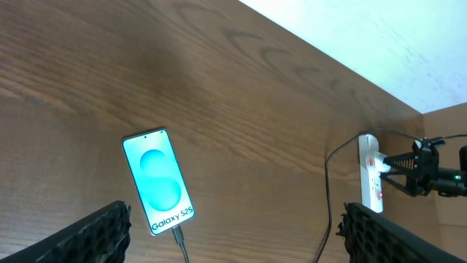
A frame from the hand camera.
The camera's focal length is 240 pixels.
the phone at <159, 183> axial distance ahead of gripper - 0.213 m
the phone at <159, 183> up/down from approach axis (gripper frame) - 0.152 m down
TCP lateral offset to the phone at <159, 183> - 0.113 m to the left
